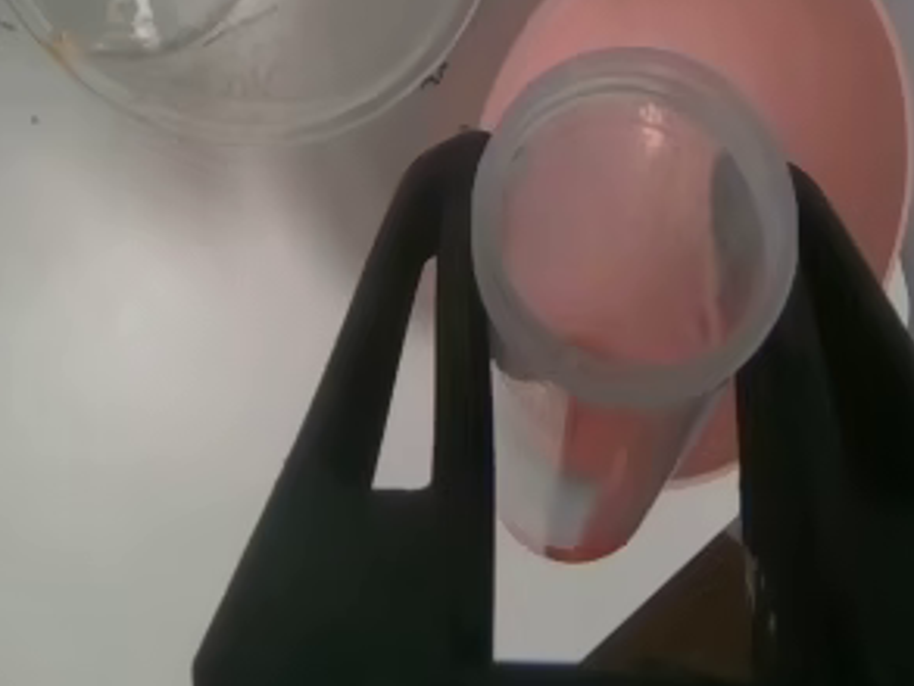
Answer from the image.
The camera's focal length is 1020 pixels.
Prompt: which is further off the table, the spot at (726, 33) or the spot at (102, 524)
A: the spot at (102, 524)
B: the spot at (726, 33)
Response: B

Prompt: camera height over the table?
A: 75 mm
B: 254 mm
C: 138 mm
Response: B

